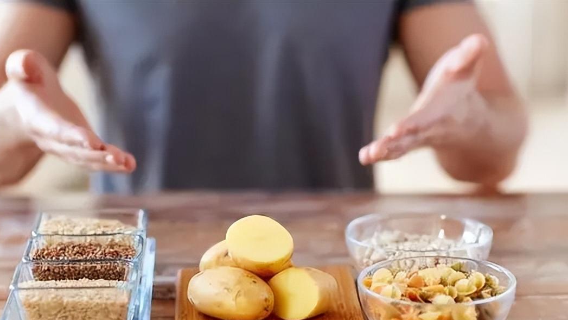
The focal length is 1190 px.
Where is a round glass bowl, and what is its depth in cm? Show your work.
Pixel: (441, 313)
Edge pixels: (362, 305), (509, 306)
Span in the image = sqrt((509 - 362)^2 + (306 - 305)^2) = 147 px
True span ≈ 13.7 cm
Distance from the camera = focal length * true span / span in the image = 1190 * 13.7 / 147 = 110.9 cm
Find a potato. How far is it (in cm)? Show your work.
Pixel: (230, 295)
Edge pixels: (187, 286), (274, 303)
Span in the image = sqrt((274 - 187)^2 + (303 - 286)^2) = 89 px
True span ≈ 8.5 cm
Distance from the camera = focal length * true span / span in the image = 1190 * 8.5 / 89 = 113.7 cm
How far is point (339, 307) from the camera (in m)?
1.202
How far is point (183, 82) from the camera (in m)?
1.701
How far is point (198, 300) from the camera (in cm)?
117.1
